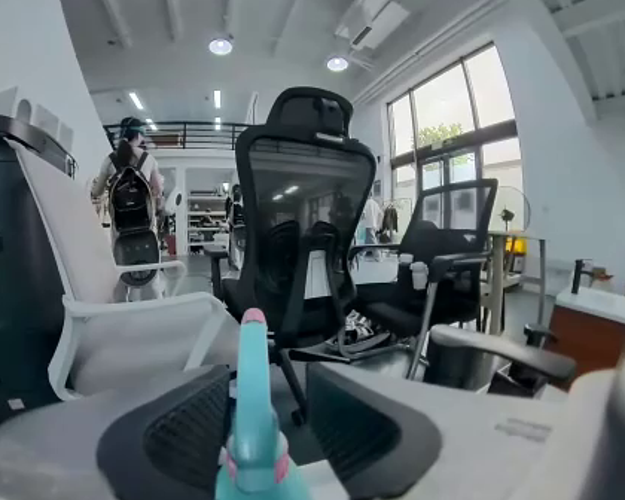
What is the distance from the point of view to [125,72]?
341.7 centimetres

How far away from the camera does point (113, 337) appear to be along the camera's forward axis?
0.347m

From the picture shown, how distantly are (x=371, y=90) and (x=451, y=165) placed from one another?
2.522 meters

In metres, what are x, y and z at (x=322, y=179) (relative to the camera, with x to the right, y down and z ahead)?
(0.034, -0.216, 0.679)

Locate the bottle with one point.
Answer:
(262, 497)

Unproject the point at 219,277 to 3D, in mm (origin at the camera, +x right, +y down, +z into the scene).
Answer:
(-352, 108, 801)

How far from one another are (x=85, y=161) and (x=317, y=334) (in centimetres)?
320.4

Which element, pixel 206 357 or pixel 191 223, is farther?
pixel 191 223

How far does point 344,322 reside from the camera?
0.782 meters

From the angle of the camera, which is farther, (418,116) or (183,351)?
(418,116)

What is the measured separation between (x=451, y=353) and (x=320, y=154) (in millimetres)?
621

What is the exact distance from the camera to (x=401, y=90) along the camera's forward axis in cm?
458.8

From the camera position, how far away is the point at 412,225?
1191mm

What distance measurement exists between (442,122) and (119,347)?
5.707 m

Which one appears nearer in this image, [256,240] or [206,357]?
[206,357]

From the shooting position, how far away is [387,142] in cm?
530.7

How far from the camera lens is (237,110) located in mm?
5169

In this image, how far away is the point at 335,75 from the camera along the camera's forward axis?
17.224 ft
